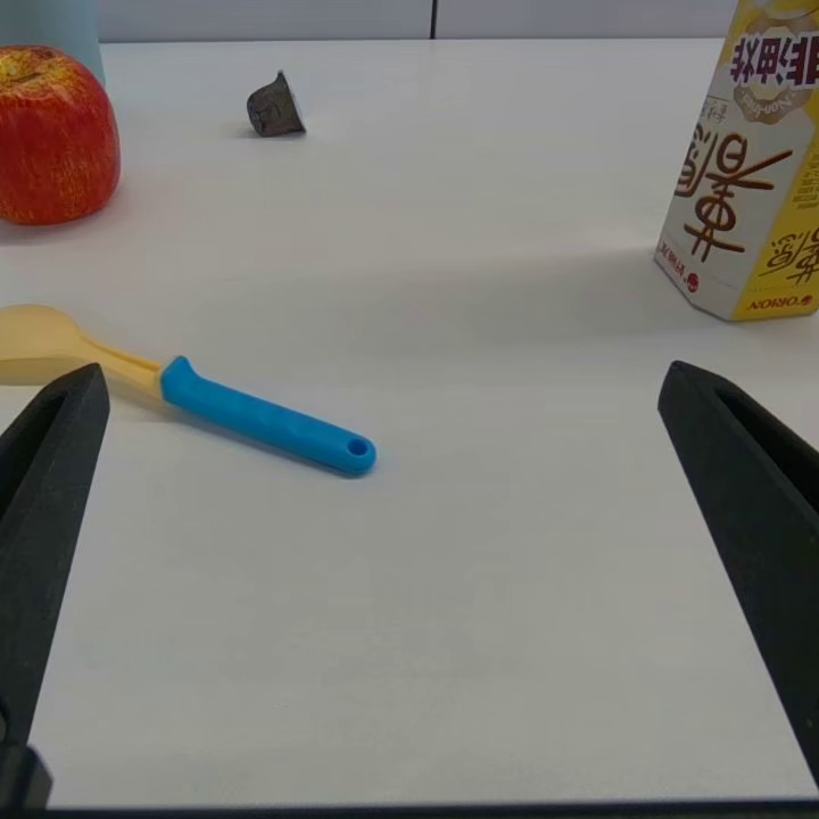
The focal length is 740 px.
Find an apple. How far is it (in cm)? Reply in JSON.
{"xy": [26, 104], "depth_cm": 31.9}
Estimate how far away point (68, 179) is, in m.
0.341
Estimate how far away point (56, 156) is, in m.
0.332
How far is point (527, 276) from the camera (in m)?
0.326
